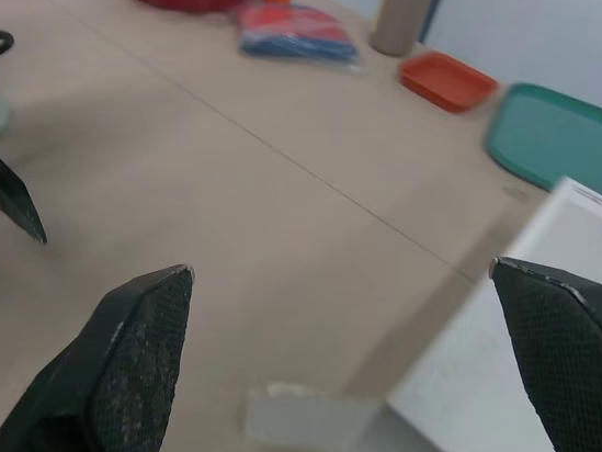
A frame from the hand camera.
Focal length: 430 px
Along the optical axis, what's the offset from the point at (372, 323) to the point at (250, 156)? Give it in millimeters. Format: JSON -> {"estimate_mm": 108}
depth of the point at (298, 366)
Give it in millimeters. Format: JSON -> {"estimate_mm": 271}
Estimate depth: the point at (458, 102). Give it in millimeters. Format: JSON -> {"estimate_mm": 527}
distance from camera to the point at (253, 170)? Give it in millimeters. Format: JSON -> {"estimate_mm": 397}
